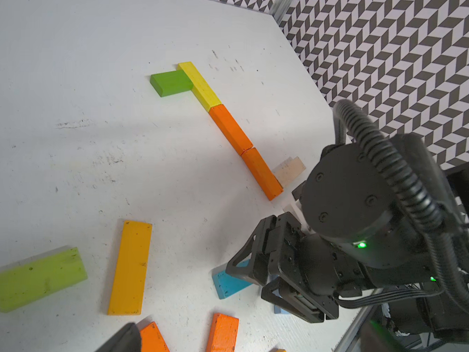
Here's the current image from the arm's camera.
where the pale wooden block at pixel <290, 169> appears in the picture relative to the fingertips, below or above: Above
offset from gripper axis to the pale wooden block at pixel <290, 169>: Right by 0.101m and down by 0.077m
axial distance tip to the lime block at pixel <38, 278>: 0.089m
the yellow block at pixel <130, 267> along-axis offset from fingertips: 0.122m
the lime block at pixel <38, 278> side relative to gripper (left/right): Left
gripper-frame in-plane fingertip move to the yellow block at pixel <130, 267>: Left by 0.112m and down by 0.087m
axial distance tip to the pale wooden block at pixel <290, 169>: 0.359m
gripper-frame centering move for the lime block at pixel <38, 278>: Left by 0.175m and down by 0.066m
